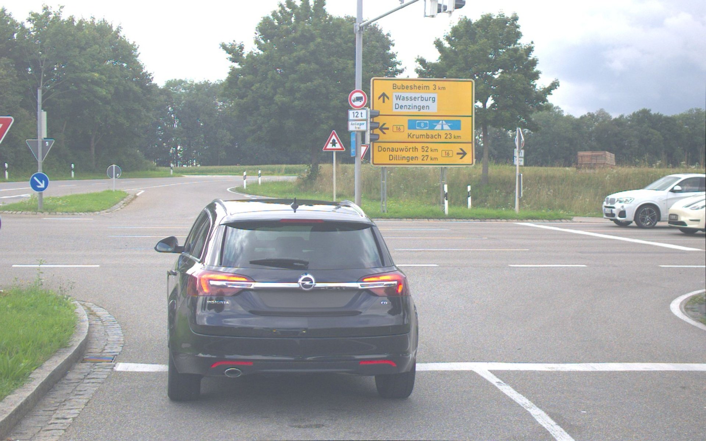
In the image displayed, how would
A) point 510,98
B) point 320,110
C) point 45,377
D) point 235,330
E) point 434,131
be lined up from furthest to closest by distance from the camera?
point 320,110
point 510,98
point 434,131
point 45,377
point 235,330

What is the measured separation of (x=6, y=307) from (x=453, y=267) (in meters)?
10.6

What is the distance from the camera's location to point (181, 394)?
9.01 metres

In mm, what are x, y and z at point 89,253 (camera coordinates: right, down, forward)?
(-4986, 711, 24047)

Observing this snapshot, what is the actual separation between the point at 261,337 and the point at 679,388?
3772 mm

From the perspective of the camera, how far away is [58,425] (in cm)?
830

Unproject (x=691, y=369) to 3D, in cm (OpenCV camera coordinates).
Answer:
(308, 138, 1138)

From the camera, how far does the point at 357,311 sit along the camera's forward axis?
8369 millimetres

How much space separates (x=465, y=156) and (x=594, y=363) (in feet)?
95.6

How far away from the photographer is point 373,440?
26.4 feet

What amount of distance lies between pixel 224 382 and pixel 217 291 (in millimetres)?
1011

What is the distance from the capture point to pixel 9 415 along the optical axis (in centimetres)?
795

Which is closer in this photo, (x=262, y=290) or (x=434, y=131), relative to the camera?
(x=262, y=290)

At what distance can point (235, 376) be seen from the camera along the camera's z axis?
328 inches

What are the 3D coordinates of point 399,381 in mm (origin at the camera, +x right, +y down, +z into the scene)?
(340, 1150, 8830)

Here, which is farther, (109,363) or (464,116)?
(464,116)

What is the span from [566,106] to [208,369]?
52.4 meters

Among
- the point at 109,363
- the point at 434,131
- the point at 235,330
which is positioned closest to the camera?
the point at 235,330

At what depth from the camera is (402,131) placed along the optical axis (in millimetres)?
40315

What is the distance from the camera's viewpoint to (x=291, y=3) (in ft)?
234

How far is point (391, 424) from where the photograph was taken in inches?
338

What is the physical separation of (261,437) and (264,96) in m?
61.7
